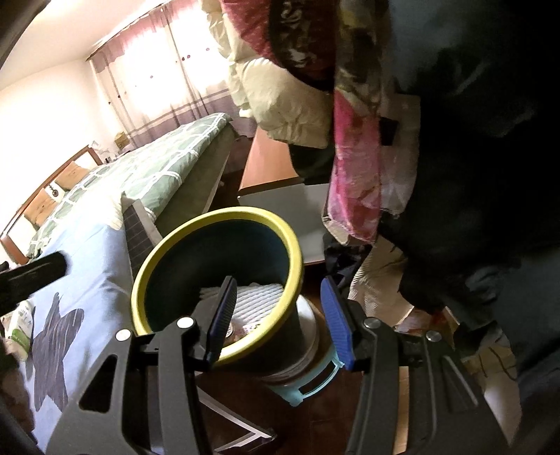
- the pale tub at (308, 346) depth estimate: 388 mm.
- the surface at (150, 180) z-depth: 941 mm.
- the surface at (112, 325) camera distance: 158 mm.
- measured distance the pale tub at (308, 346) to the surface at (118, 308): 350 mm.
- the surface at (214, 100) distance from lens: 2426 mm.
- range to the surface at (202, 347): 66 mm.
- camera range to the surface at (110, 274): 217 mm.
